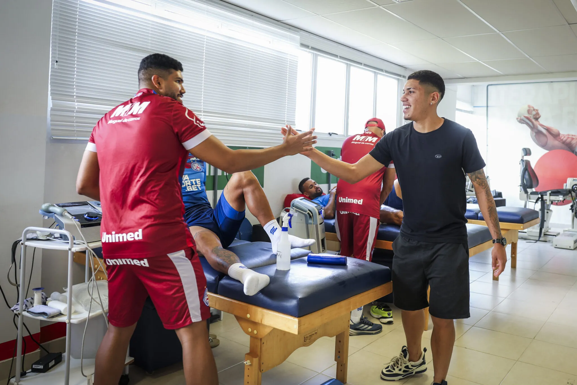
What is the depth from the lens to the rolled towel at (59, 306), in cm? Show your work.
Opposite edges: (50, 299), (74, 312)
Physical size across the line of sight: about 12.7 cm
Apparent size = sqrt((74 - 50)^2 + (312 - 299)^2) = 27 px
Focal length: about 440 px
Depth = focal length * physical size / apparent size = 440 * 12.7 / 27 = 207.0 cm
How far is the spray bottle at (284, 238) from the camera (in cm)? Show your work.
Opposite edges: (286, 214), (284, 270)
Physical size across the line of sight: about 27.7 cm
Apparent size = sqrt((286 - 284)^2 + (270 - 214)^2) = 56 px
Depth = focal length * physical size / apparent size = 440 * 27.7 / 56 = 217.6 cm
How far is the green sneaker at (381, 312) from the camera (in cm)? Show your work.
Opposite edges: (370, 313), (392, 313)
Physical size across the line of sight: about 16.7 cm
Apparent size = 392 - 370 = 22 px
Depth = focal length * physical size / apparent size = 440 * 16.7 / 22 = 334.0 cm
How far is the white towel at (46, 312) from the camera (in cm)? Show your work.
Opposite edges: (29, 308), (60, 314)
Physical size across the line of sight: about 14.2 cm
Apparent size = sqrt((60 - 29)^2 + (314 - 308)^2) = 32 px
Depth = focal length * physical size / apparent size = 440 * 14.2 / 32 = 195.2 cm
